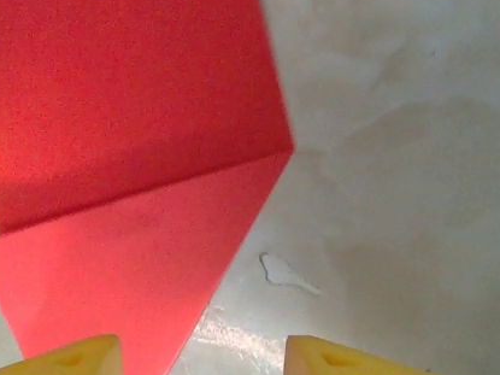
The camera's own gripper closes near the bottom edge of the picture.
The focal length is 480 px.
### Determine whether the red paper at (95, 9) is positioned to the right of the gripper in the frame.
No

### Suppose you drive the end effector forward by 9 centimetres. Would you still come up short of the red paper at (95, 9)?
No

